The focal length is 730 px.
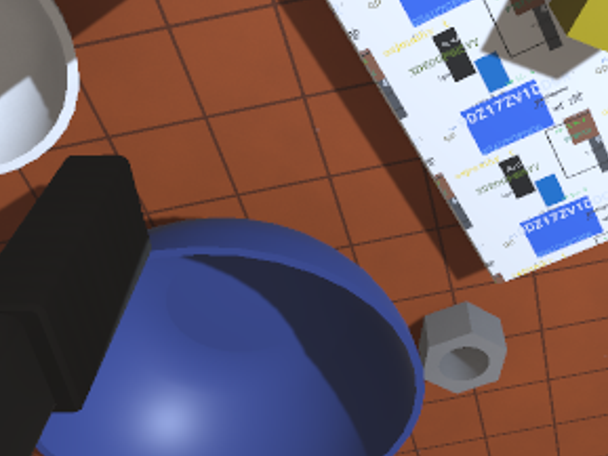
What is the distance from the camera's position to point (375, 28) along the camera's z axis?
0.209 metres

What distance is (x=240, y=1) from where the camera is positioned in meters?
0.222

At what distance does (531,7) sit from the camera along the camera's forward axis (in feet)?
0.662

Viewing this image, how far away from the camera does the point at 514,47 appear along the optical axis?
0.210 m

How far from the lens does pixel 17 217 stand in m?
0.281

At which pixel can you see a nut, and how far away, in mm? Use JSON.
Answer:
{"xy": [461, 362], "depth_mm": 314}

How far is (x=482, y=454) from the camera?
369 mm
